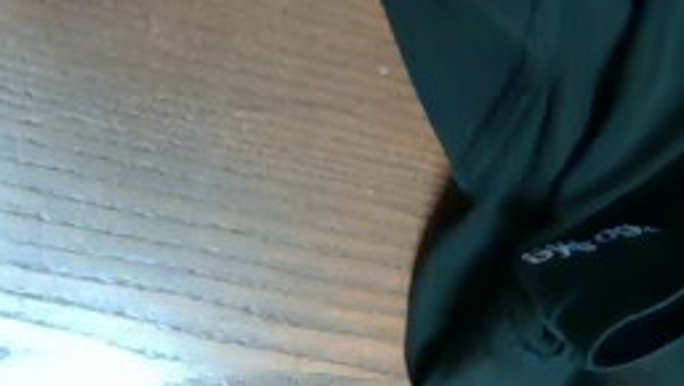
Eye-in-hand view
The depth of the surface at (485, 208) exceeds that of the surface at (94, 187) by 38mm.
